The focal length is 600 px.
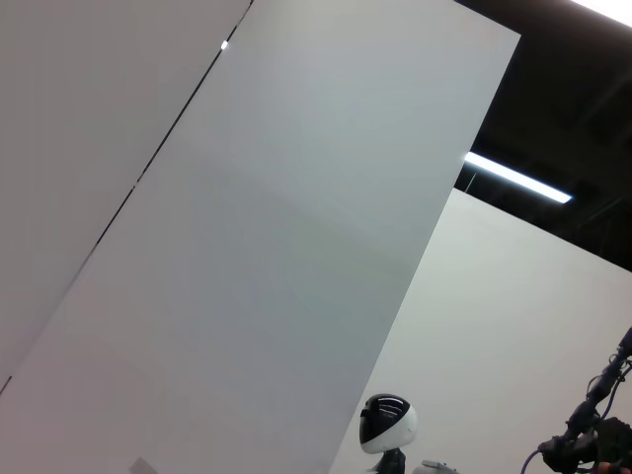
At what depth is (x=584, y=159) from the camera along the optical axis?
4.681 m

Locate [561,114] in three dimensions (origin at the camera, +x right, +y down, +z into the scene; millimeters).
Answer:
(1824, -915, 4403)

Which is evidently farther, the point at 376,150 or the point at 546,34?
the point at 546,34

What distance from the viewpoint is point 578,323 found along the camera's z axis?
3703mm

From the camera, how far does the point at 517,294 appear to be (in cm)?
367.6

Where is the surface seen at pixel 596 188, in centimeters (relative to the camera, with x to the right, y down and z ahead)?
(231.6, -42.0, 490.0)

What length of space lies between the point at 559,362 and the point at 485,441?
0.738 metres

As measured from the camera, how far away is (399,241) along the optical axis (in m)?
0.851

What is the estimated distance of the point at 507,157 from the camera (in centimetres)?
520.9

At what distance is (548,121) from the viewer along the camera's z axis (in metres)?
4.540

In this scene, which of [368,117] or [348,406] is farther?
[368,117]

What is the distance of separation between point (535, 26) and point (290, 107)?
11.546ft

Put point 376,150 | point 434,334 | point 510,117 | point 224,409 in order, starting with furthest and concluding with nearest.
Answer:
point 510,117
point 434,334
point 376,150
point 224,409

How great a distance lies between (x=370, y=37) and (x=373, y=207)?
0.287 metres

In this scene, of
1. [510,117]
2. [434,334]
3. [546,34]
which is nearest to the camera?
[434,334]

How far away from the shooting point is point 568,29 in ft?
12.347

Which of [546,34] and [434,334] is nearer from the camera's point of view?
[434,334]

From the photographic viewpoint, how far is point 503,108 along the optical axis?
4.710 metres

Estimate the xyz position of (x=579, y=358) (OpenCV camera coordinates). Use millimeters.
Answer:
(1597, 706, 3601)

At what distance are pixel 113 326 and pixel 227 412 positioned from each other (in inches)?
7.18

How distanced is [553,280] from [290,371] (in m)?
3.394

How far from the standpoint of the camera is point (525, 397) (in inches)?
131.68

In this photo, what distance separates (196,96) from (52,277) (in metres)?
0.326
